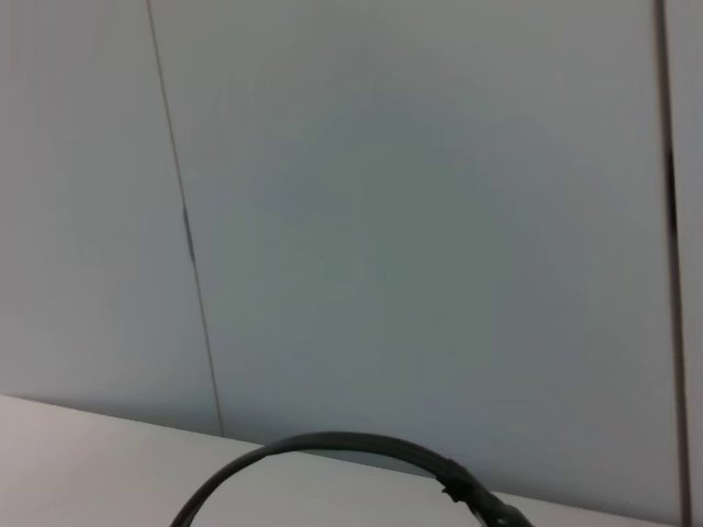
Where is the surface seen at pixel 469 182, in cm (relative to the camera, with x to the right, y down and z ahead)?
(7.5, -5.6, 45.1)

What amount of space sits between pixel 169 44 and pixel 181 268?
19.5cm

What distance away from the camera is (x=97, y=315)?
0.680m

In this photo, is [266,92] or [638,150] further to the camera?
[266,92]

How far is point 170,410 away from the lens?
0.658 metres

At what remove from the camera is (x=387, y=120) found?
0.474m

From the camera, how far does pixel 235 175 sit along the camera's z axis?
1.836ft

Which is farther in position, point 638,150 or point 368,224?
point 368,224

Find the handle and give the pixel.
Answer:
(328,445)

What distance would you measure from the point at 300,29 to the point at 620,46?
22.9 centimetres

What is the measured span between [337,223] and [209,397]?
0.232 metres

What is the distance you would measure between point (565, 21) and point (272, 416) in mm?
398

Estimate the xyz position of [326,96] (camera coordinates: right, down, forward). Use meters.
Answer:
(-0.024, -0.126, 0.497)

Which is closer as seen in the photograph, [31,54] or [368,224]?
[368,224]

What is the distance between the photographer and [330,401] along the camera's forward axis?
0.561 meters

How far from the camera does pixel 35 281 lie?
2.341ft

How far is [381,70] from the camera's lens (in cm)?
46.7

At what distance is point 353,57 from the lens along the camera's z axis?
1.567ft
